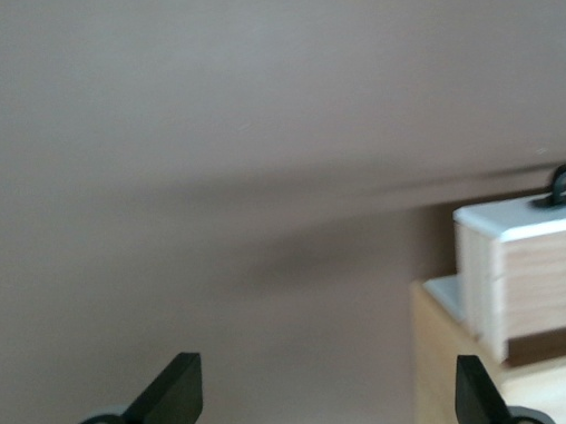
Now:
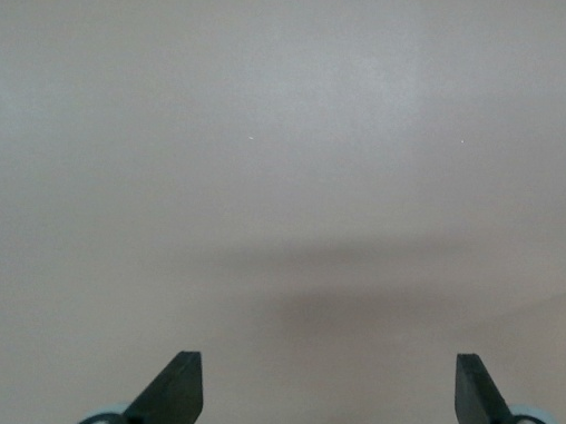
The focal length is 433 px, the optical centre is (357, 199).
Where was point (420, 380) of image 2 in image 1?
[236, 415]
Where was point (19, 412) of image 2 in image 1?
out of view
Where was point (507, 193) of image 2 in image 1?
[310, 191]
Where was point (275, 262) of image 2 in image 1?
[9, 315]
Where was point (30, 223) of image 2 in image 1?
out of view
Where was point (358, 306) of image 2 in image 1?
[141, 349]
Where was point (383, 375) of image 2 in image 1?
hidden
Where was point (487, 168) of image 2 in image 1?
[281, 164]
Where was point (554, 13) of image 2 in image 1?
out of view
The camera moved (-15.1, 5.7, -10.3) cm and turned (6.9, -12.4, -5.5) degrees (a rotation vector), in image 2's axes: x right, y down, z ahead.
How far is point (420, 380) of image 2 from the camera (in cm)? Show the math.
In image 1: (236, 415)
Lens distortion: small
With the camera's turn undone = (236, 415) rotated by (-6.9, 12.4, 5.5) degrees = (305, 465)
Disparity in x = 305 - 420 = -115 px
Pixels from centre = 305 - 357 = -52 px
Depth = (focal length · move right - pixels from centre · move ahead) / disparity = (433 · (-15.1) - (-52) · (-10.3)) / (-115) = (-6538.3 - 535.6) / (-115) = -7073.9 / (-115) = 61.5 cm
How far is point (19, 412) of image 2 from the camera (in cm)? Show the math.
In image 1: out of view, so can't triangulate
Depth ≈ 60.3 cm
